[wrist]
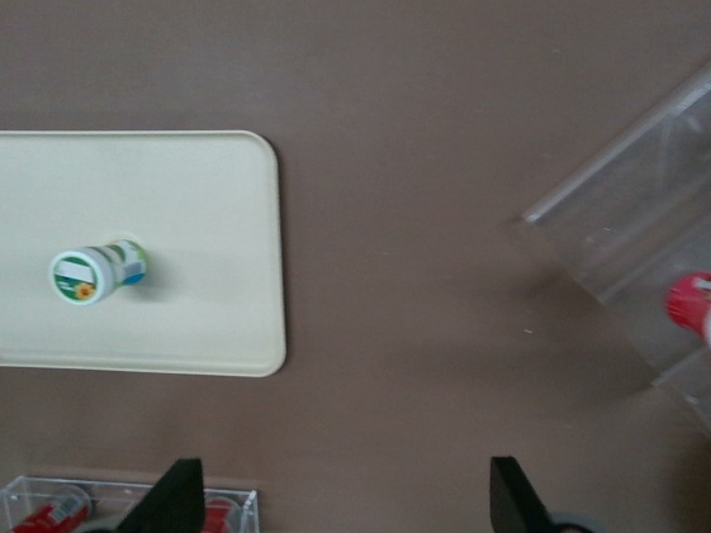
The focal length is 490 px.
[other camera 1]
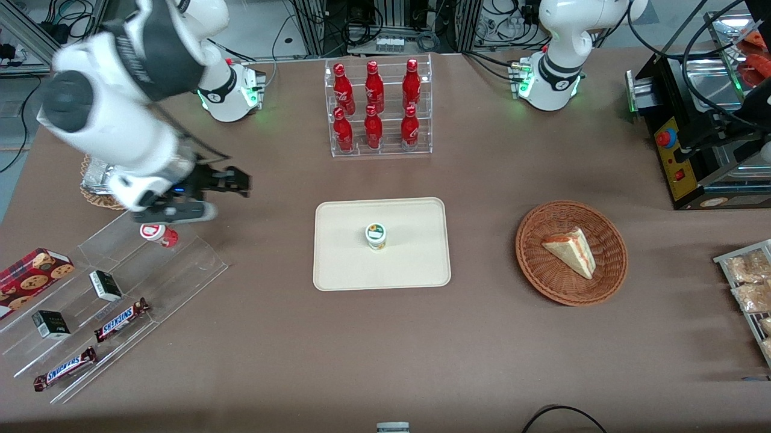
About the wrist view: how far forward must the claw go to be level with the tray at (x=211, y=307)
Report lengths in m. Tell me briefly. For the fingertips to be even with the tray at (x=211, y=307), the arm must advance 0.393m.
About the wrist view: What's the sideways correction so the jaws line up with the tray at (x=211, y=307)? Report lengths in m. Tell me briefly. The lateral offset of the tray at (x=211, y=307) from the gripper fingertips is 0.181m left.
